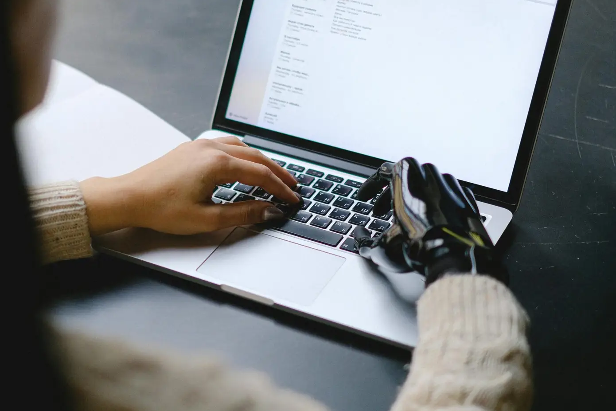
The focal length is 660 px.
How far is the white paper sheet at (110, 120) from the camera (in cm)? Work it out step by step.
Endpoints: (17, 136), (188, 137)
Actual size ≈ 23.9 cm
Apparent size = sqrt((188 - 17)^2 + (137 - 136)^2) = 171 px
Depth = focal length * actual size / apparent size = 660 * 23.9 / 171 = 92.2 cm
